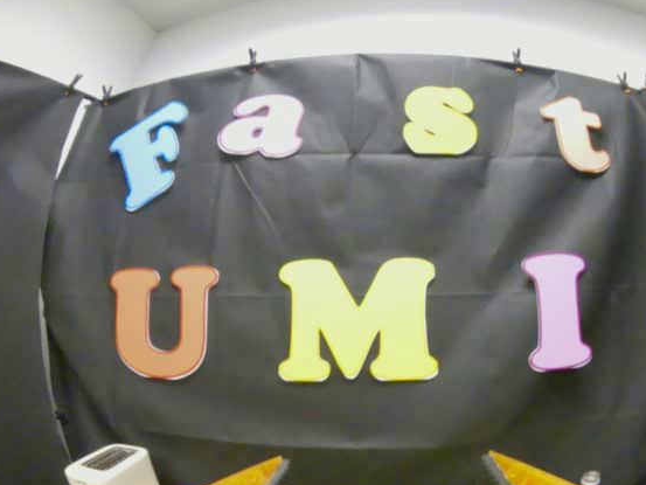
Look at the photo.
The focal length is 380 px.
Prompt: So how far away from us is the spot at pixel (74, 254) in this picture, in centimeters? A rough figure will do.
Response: 95

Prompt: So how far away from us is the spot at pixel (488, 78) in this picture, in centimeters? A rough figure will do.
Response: 97

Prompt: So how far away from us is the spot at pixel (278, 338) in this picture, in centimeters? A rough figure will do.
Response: 81

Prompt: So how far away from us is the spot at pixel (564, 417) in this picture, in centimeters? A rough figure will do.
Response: 64

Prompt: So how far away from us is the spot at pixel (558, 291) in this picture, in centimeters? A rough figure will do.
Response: 74

